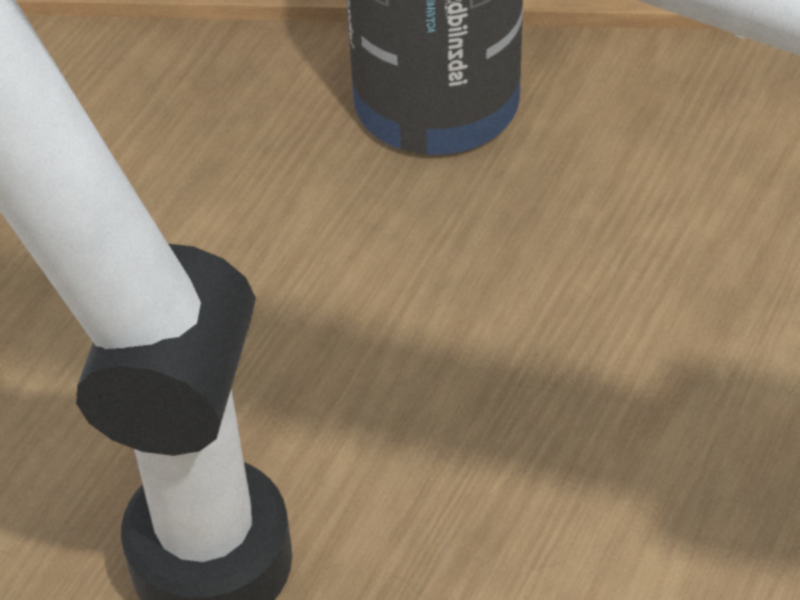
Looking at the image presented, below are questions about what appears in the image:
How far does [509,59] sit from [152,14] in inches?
8.62

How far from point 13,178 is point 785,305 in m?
0.416

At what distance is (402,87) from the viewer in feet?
2.855

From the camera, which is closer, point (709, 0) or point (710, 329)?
point (709, 0)

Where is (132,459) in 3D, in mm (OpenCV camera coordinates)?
(-119, 71, 795)

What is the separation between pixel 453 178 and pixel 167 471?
11.16 inches

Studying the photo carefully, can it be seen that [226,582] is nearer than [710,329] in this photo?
Yes

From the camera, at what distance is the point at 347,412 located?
808mm

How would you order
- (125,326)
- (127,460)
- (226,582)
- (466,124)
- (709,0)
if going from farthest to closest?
(466,124), (127,460), (226,582), (125,326), (709,0)

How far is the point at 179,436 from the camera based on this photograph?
0.636 meters

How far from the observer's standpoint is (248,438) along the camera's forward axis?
2.625 ft

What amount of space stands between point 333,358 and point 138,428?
202mm

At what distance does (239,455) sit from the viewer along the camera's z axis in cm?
69.1

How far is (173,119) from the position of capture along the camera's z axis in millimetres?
931

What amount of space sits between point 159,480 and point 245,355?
6.24 inches

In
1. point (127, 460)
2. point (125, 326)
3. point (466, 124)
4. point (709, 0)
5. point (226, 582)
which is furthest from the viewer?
point (466, 124)

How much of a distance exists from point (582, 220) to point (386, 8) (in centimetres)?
14.3

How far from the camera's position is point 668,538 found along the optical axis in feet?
2.496

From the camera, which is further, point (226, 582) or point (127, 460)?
point (127, 460)

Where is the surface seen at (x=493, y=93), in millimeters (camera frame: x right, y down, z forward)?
(46, -102, 883)

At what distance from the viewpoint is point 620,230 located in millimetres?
873

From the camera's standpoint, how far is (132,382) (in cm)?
61.5

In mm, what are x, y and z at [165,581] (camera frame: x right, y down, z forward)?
(-94, 113, 715)
